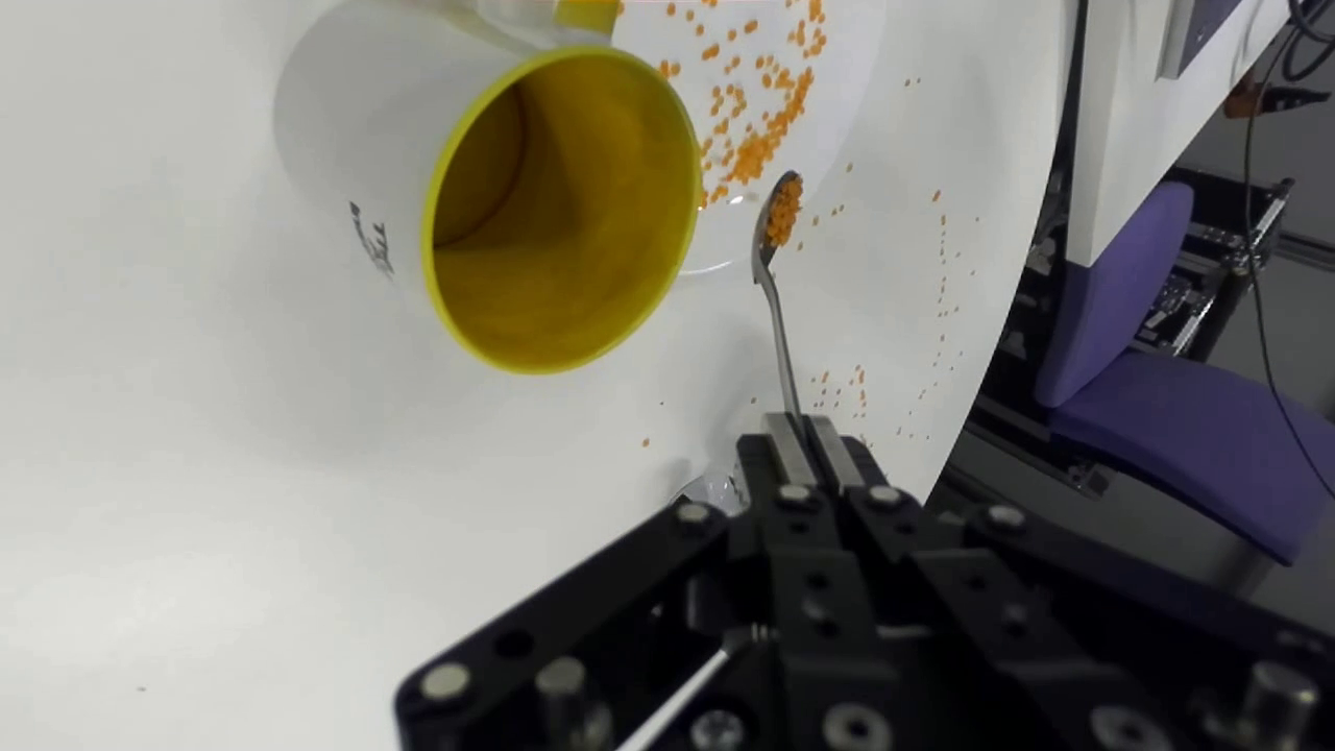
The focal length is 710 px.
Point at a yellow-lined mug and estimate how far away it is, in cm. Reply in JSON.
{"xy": [501, 198], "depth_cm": 25.1}
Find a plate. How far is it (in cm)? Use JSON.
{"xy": [847, 82], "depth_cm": 35.1}
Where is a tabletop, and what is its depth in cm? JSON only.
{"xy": [208, 439], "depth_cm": 23.6}
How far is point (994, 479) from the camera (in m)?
2.780
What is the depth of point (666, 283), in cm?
20.4
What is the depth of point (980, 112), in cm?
47.8
